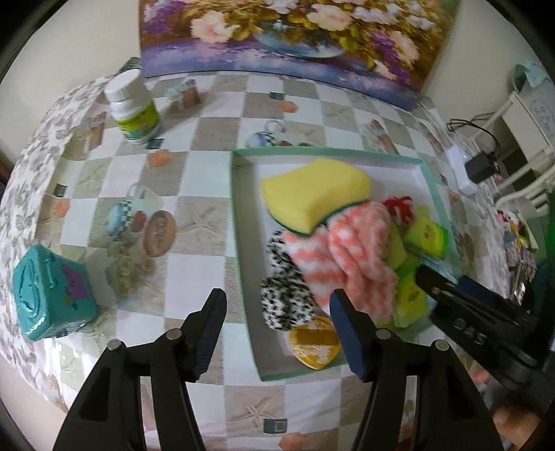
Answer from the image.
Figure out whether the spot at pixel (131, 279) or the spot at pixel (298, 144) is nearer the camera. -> spot at pixel (131, 279)
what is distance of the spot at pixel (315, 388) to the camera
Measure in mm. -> 180
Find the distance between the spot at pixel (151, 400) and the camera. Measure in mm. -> 148
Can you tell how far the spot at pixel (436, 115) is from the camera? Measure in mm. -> 370
